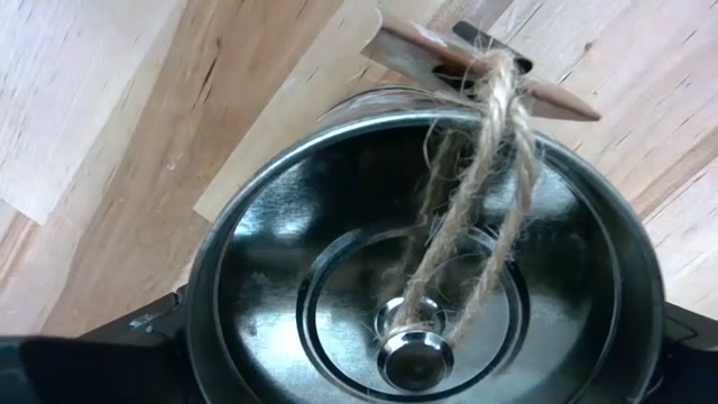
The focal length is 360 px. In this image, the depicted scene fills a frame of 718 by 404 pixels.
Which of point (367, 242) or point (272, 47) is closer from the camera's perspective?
point (367, 242)

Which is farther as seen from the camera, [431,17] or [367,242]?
[431,17]

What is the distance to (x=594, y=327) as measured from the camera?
0.07m

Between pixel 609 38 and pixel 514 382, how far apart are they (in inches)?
4.76

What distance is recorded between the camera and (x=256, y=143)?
0.457 ft

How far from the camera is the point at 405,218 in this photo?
6.4 cm

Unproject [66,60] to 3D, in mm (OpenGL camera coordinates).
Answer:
(-107, 52, -130)

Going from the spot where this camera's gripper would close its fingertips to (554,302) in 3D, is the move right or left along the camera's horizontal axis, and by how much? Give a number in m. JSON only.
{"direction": "right", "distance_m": 0.026}

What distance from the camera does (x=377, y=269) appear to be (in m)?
0.07

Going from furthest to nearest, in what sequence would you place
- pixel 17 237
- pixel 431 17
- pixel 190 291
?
pixel 17 237
pixel 431 17
pixel 190 291

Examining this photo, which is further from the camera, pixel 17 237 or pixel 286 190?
pixel 17 237

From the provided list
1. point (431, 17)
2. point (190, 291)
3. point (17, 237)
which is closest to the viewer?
point (190, 291)

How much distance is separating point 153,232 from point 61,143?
4.8cm

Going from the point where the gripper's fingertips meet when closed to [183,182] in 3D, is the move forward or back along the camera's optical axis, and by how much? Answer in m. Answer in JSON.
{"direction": "forward", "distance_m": 0.035}

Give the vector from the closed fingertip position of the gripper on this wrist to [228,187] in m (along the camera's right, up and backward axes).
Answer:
(-0.063, 0.026, -0.036)

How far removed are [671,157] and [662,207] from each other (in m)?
0.02

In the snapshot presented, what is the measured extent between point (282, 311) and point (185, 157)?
0.323ft

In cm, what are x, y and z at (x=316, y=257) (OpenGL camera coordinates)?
(-0.8, -0.9, -6.5)

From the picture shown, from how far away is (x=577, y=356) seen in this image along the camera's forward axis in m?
0.07

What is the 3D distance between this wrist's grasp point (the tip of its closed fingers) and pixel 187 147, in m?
0.09

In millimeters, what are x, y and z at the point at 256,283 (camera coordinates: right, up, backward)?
(-19, -14, -67)

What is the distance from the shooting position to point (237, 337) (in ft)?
0.23

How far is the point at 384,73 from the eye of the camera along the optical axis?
130 millimetres

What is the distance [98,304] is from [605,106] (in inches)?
8.97

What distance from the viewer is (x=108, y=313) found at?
0.543 feet

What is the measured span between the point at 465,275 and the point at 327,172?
32 millimetres

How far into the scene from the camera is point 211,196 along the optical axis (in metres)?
0.15
